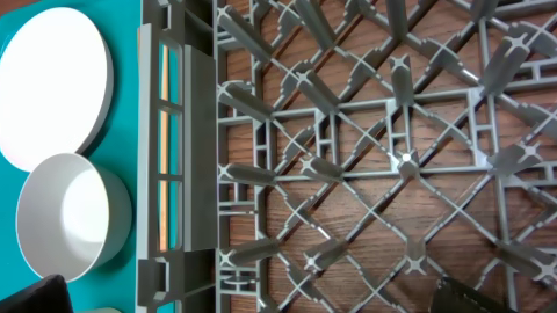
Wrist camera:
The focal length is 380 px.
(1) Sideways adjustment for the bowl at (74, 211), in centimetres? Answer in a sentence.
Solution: The sideways correction needed to align the end effector with the bowl at (74, 211) is 18.5 centimetres to the left.
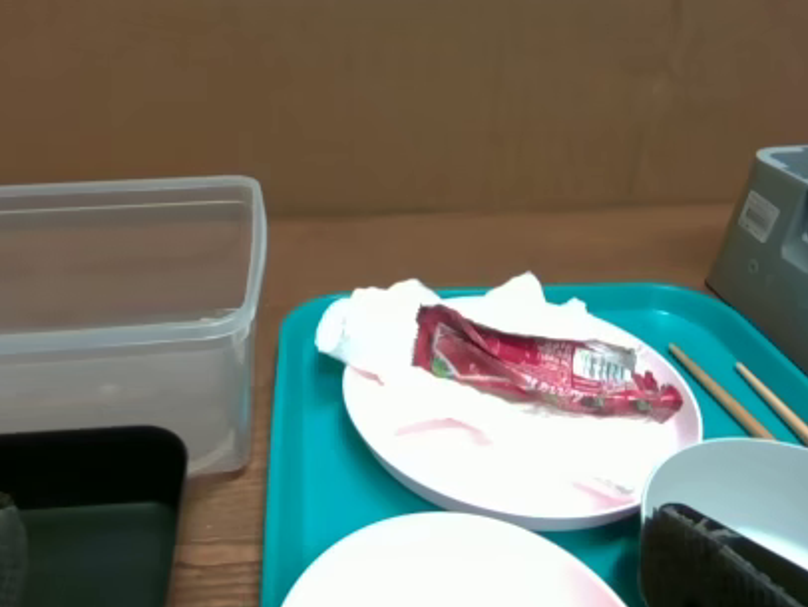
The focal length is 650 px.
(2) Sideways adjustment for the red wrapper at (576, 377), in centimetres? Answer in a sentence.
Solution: The sideways correction needed to align the end effector with the red wrapper at (576, 377) is 12.5 centimetres to the right.
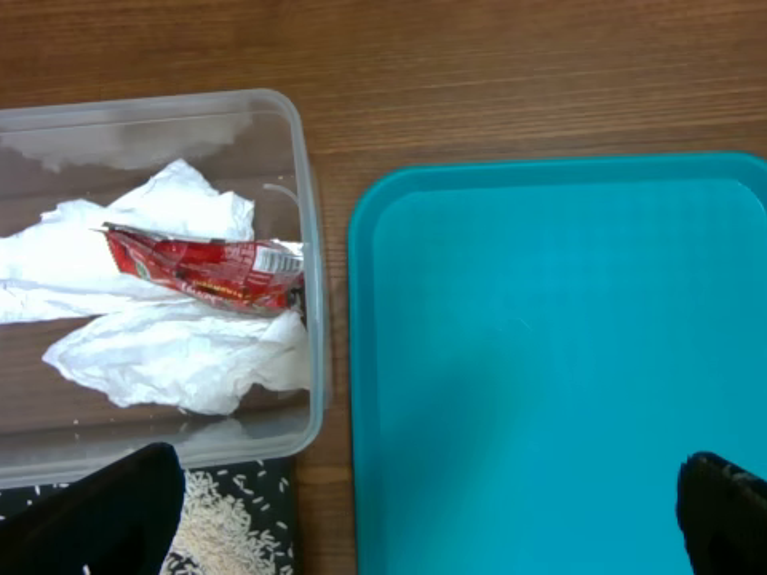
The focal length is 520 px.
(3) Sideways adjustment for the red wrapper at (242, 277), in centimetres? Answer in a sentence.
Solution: The sideways correction needed to align the end effector with the red wrapper at (242, 277) is 11.8 centimetres to the left.
